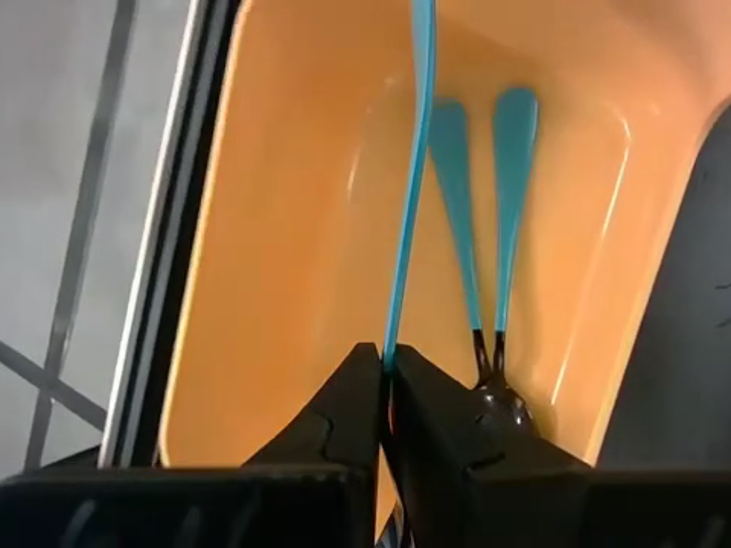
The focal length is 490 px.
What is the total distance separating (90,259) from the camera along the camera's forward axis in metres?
1.426

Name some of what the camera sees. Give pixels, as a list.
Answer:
- thin blue spoon handle (414,168)

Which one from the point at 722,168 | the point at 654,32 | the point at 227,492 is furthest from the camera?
the point at 722,168

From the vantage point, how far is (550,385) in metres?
0.198

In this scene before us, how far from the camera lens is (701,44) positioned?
0.129 m

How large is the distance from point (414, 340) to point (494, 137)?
9.1cm

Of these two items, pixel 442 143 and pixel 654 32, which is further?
pixel 442 143

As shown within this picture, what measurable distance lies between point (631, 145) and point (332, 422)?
17.1 cm

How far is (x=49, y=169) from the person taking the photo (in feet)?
4.851

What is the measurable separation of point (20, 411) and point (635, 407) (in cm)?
190.7

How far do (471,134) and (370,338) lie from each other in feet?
0.324

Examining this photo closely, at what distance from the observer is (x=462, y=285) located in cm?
21.1

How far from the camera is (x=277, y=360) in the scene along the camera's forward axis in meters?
0.221

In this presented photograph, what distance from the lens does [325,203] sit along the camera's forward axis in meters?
0.220

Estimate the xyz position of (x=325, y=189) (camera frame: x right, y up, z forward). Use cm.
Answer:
(-1.8, 3.7, 21.8)

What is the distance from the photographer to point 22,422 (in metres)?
1.568

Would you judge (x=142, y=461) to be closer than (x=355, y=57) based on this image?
No

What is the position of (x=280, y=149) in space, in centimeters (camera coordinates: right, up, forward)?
(-3.3, 4.7, 18.8)
